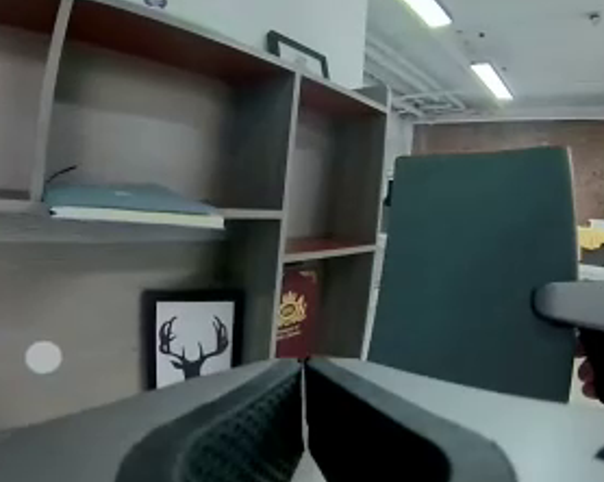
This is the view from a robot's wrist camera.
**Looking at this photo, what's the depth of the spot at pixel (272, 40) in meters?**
Roughly 0.529m.

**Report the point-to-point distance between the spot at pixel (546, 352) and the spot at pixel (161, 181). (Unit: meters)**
About 0.491m, straight-line.

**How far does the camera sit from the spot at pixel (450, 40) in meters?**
2.784m from the camera.

